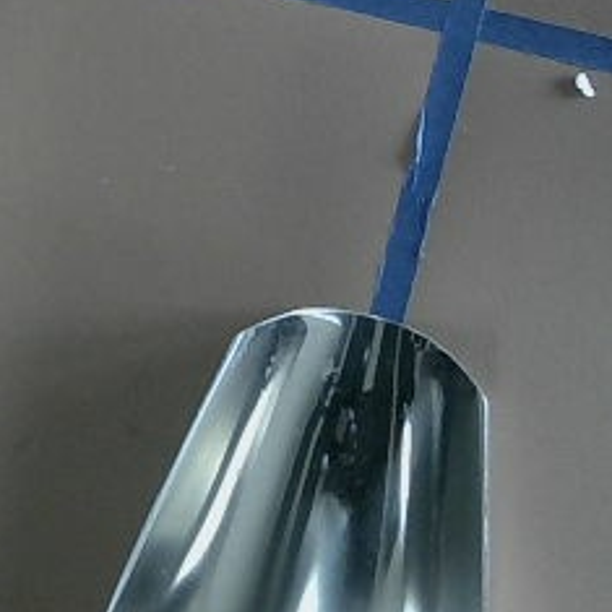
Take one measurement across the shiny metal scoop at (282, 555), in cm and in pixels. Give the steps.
Physical size ≈ 9.2 cm
Edge pixels: (130, 554), (482, 558)
Size in the image = √((482 - 130)² + (558 - 554)²) = 352 px
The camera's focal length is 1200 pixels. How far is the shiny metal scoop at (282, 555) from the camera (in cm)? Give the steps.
Distance from the camera = focal length · physical size / size in the image = 1200 · 9.2 / 352 = 31.4 cm
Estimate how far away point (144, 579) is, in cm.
30.9
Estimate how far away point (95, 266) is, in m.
0.349
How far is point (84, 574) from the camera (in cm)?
34.1
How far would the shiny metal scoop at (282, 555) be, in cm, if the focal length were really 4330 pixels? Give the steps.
Distance from the camera = focal length · physical size / size in the image = 4330 · 9.2 / 352 = 113.2 cm
